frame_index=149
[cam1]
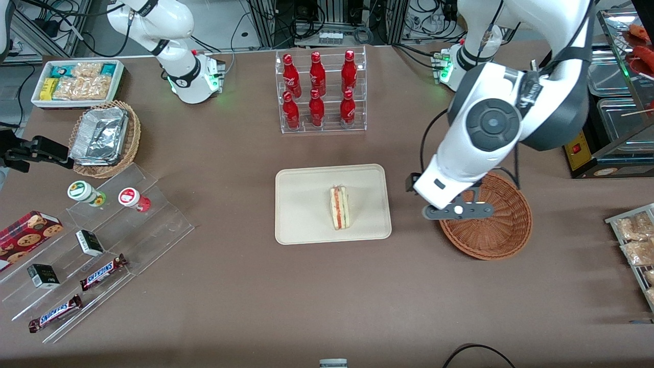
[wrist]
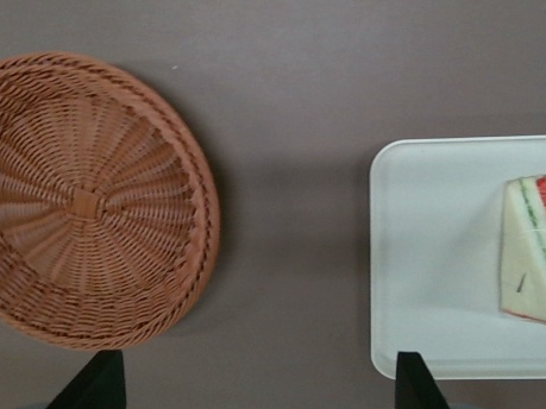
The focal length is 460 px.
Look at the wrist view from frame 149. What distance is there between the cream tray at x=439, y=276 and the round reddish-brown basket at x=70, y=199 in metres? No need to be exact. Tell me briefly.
Around 0.39 metres, point to point.
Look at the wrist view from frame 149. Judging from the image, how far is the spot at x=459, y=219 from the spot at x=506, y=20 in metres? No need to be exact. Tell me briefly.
~0.19 metres
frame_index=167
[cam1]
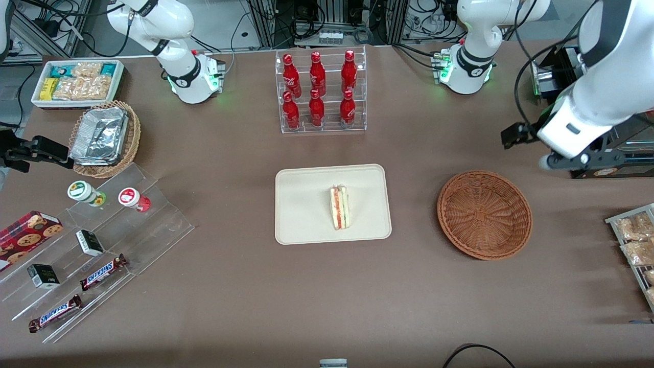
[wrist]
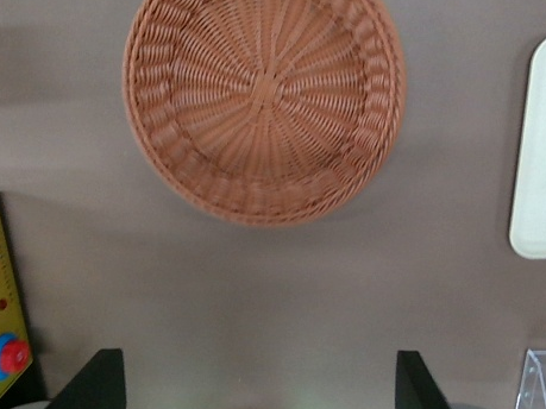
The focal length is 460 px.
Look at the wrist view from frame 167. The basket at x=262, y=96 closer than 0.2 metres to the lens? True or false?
False
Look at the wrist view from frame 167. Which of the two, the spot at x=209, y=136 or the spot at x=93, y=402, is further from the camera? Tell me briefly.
Probably the spot at x=209, y=136.
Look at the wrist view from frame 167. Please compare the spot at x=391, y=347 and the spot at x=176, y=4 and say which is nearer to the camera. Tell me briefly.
The spot at x=176, y=4 is closer to the camera.
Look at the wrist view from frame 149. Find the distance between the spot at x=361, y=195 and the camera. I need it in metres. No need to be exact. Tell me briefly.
Its depth is about 0.46 metres.
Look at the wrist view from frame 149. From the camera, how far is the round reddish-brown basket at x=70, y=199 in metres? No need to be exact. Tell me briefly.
Roughly 0.48 metres.
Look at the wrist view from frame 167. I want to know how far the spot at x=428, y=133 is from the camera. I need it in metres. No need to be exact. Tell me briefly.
Roughly 0.53 metres.
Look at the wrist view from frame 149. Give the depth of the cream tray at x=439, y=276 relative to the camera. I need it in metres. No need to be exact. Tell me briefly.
Its depth is about 0.48 metres.
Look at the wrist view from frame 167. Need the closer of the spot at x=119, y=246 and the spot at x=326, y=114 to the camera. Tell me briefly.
The spot at x=326, y=114 is nearer.
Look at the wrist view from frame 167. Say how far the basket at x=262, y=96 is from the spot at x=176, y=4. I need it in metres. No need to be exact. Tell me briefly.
0.13 metres or so.
